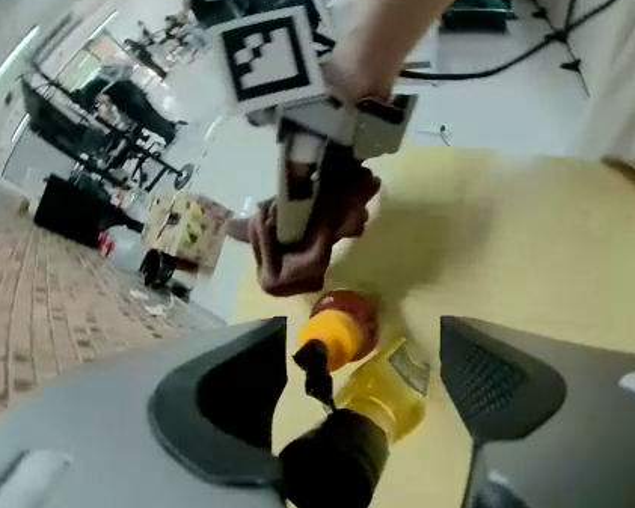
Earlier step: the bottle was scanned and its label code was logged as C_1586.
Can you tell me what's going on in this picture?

A gripper's dark-tipped jaws are open around a clear yellowish bottle with a black top and an orange-capped container, while a hand-held device with a square marker holds a brownish-red cloth above a yellow surface.

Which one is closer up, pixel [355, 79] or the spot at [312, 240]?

pixel [355, 79]

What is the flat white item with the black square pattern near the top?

It is a square visual marker, like the printed tags used for camera tracking.

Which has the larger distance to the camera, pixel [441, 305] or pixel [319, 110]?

pixel [441, 305]

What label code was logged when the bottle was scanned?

The logged label code was C_1586.

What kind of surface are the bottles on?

They are on a plain, pale yellow surface.

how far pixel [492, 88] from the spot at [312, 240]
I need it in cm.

161.8cm

